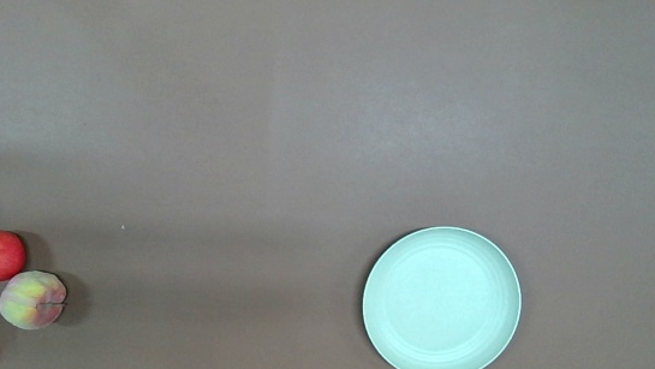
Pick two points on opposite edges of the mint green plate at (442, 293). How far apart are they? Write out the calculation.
Actual span ~ 22.2 cm
Opposite edges: (363, 304), (520, 304)
Apparent span = 520 - 363 = 157 px
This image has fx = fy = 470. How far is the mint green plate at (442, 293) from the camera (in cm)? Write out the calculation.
Distance = focal length * actual span / apparent span = 470 * 22.2 / 157 = 66.5 cm
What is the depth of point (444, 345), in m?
0.677
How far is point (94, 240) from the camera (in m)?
0.672
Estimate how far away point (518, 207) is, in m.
0.656
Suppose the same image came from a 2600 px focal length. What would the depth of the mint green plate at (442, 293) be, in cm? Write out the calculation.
Distance = focal length * actual span / apparent span = 2600 * 22.2 / 157 = 367.6 cm
